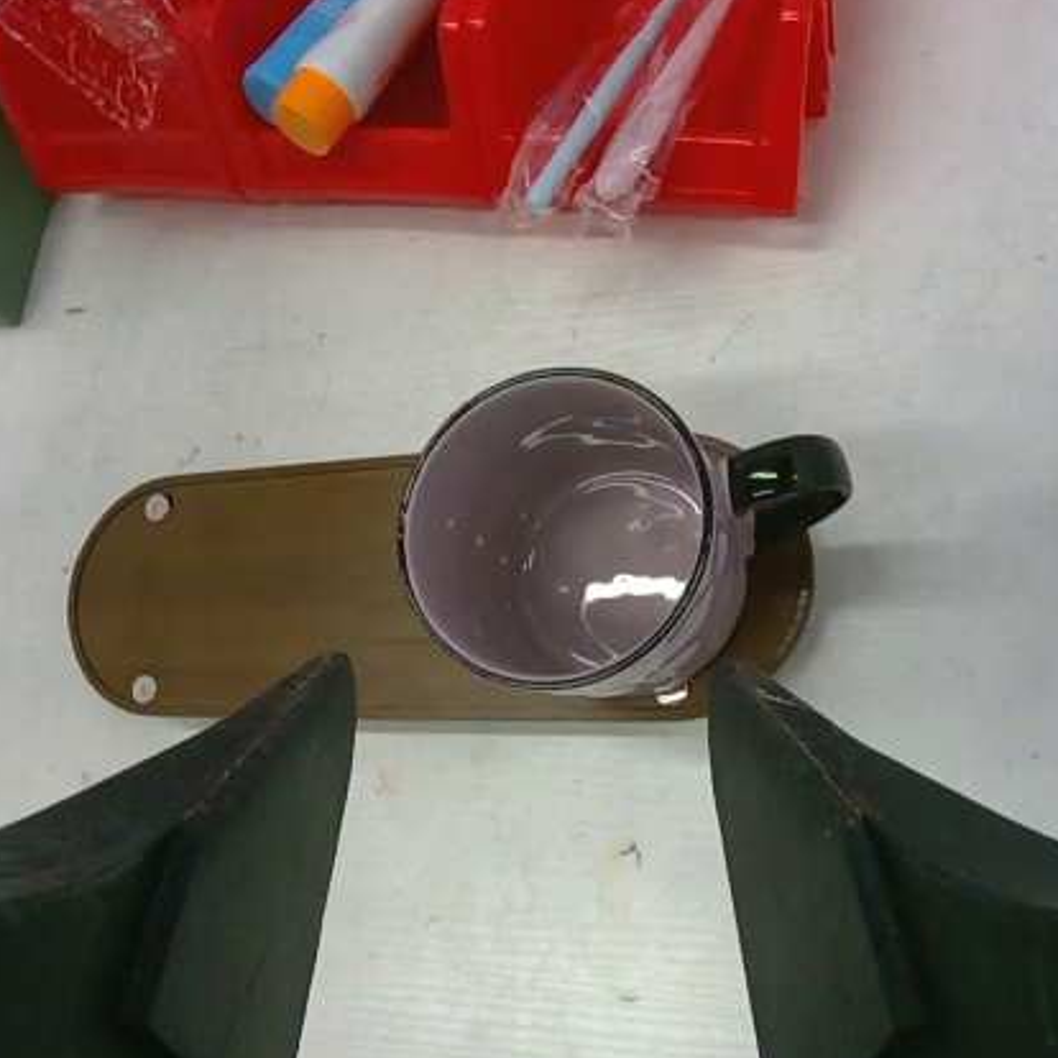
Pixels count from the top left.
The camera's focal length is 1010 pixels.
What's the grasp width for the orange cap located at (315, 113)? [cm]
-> 2.7 centimetres
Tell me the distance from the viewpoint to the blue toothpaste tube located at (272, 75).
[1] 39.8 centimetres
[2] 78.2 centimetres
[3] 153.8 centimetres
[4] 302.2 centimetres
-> [1] 39.8 centimetres
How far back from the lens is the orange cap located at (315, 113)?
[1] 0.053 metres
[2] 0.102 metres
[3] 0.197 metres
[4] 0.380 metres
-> [4] 0.380 metres
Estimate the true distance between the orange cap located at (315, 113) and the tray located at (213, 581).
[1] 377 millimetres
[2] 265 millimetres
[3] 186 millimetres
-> [3] 186 millimetres
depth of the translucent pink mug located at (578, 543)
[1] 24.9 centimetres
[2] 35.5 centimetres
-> [2] 35.5 centimetres
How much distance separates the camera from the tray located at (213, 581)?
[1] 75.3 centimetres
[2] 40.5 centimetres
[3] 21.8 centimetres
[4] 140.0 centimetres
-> [2] 40.5 centimetres
